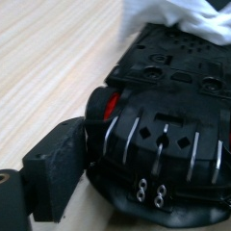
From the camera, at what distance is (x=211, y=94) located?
75 mm

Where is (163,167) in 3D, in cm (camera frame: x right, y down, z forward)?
(1.5, 1.7, 6.5)

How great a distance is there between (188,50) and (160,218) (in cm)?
7.3

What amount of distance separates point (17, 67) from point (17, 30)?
0.152ft

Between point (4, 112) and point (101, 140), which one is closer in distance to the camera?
point (101, 140)

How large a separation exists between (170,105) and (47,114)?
8.9cm

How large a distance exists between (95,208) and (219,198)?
6.1 centimetres

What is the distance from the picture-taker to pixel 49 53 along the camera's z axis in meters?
0.169

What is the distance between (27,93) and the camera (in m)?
0.149

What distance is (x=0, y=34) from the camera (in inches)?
7.41

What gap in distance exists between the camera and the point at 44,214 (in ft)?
0.227

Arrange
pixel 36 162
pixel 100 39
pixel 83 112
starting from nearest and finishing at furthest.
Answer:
pixel 36 162, pixel 83 112, pixel 100 39

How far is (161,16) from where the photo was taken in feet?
0.363

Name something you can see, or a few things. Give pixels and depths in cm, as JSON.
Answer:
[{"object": "upturned toy car", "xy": [170, 144], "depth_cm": 6.6}, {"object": "wet wipe", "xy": [210, 18], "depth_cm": 11.1}]

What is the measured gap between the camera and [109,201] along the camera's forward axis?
8.0cm

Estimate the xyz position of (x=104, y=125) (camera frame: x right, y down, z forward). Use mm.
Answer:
(-4, 4, 77)

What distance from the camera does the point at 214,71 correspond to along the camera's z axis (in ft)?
0.271

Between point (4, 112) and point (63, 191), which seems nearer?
point (63, 191)
